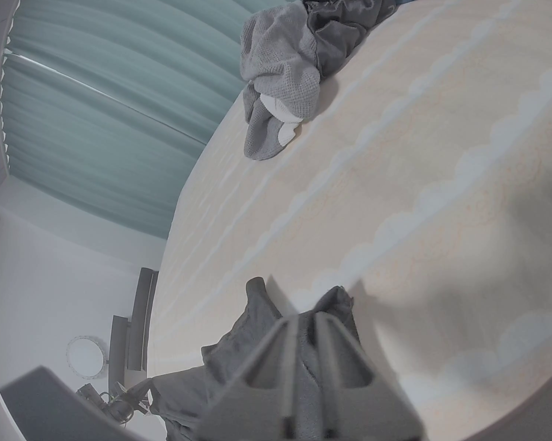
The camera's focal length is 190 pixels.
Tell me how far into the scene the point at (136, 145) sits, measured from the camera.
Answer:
About 149.7 cm.
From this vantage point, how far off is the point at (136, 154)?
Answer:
About 156.5 cm.
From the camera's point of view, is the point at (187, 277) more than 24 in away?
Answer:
No.
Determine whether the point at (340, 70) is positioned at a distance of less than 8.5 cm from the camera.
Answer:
No.
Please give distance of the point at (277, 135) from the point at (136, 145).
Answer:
About 189.5 cm.
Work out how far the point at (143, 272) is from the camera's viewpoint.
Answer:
About 210.5 cm.
